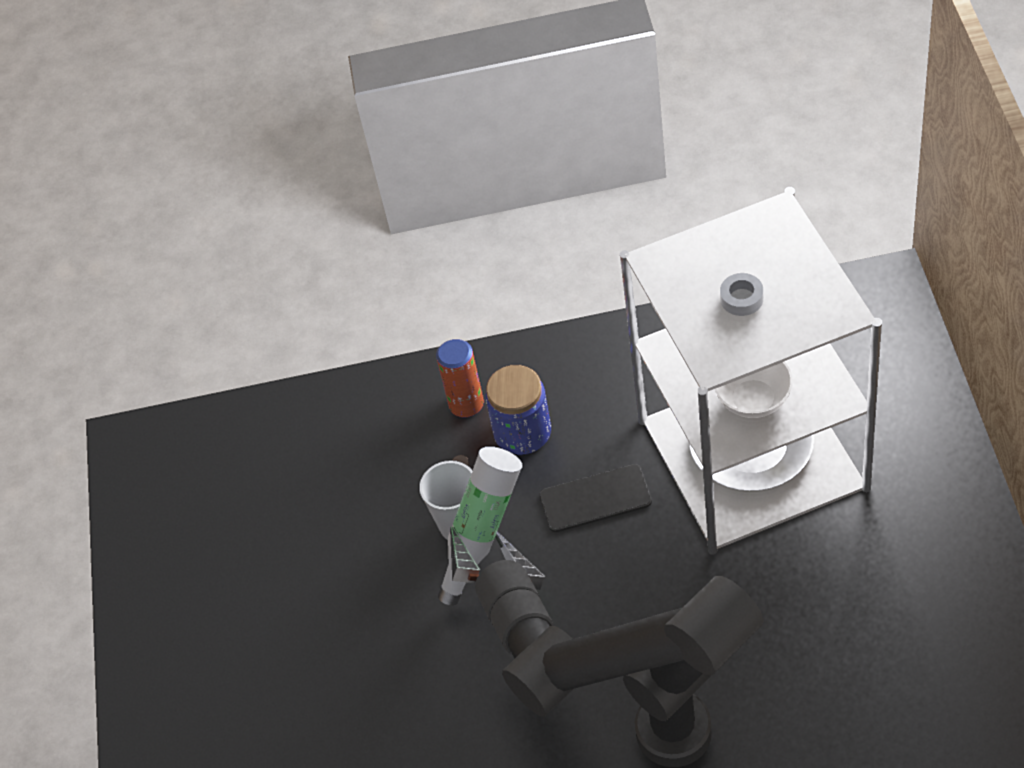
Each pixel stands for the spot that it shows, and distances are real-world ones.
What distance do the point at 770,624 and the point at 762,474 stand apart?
0.235 m

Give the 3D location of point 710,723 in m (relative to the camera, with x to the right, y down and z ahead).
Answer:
(0.259, 0.444, 2.445)

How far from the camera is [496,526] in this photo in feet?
8.319

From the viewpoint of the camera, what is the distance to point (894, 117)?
13.867 feet

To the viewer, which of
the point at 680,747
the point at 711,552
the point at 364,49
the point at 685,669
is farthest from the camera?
the point at 364,49

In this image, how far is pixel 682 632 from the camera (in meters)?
2.071

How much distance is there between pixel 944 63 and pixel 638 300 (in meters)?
1.550

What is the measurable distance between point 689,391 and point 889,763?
55.6 centimetres

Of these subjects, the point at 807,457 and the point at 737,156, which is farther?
the point at 737,156

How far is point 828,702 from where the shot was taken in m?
2.477

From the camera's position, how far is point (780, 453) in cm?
270.0

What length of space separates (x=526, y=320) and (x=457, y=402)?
124.6cm

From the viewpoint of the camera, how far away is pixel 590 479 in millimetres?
2716

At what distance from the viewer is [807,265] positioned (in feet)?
7.919

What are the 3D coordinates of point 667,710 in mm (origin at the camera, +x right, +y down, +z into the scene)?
(192, 402, 2305)

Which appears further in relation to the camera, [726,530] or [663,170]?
[663,170]

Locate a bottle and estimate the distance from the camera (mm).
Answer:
(481, 511), 2512 mm

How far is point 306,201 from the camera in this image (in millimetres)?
4292
